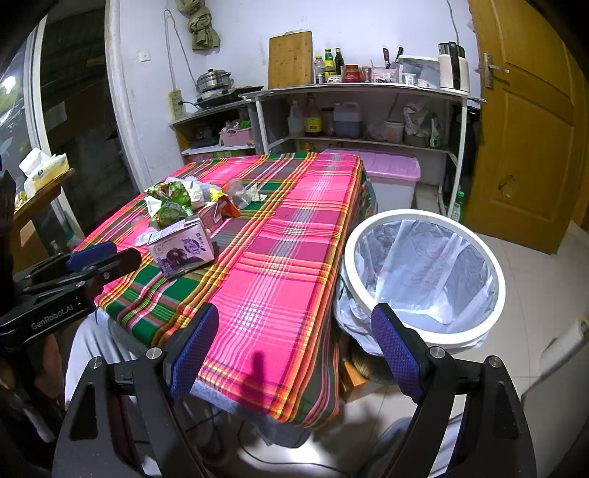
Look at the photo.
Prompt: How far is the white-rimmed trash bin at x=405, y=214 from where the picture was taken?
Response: It's 34.5 cm away.

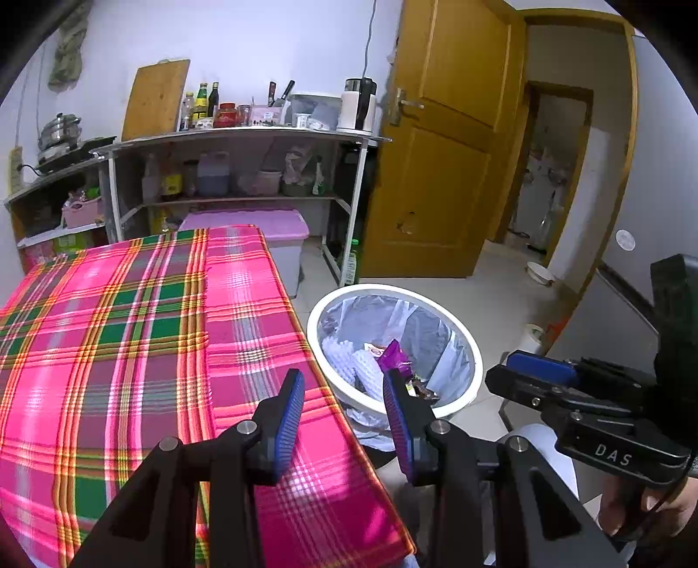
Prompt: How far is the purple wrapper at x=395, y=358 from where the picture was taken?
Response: It's 39.2 cm away.

